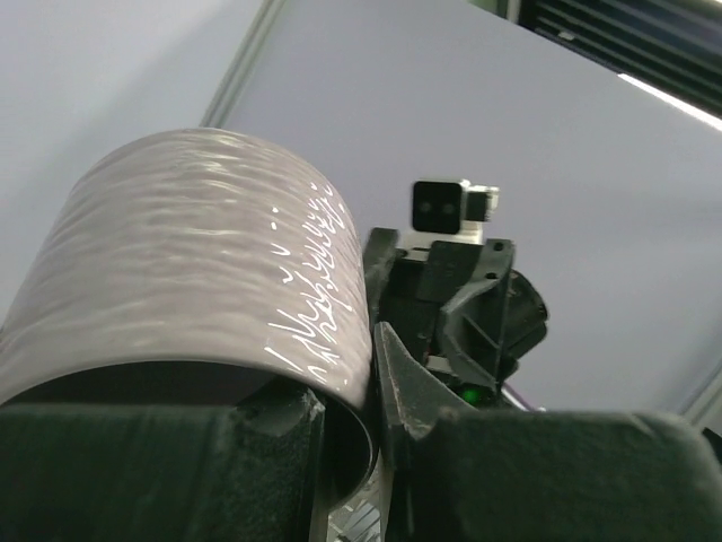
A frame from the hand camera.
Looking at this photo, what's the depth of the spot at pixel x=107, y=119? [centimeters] approximately 73 centimeters
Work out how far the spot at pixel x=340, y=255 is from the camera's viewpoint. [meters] approximately 0.12 meters
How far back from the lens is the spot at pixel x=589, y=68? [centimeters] approximately 73 centimeters
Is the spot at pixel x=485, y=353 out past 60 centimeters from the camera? no
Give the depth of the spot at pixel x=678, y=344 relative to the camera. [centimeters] approximately 72 centimeters
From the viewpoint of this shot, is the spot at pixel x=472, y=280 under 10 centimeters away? no
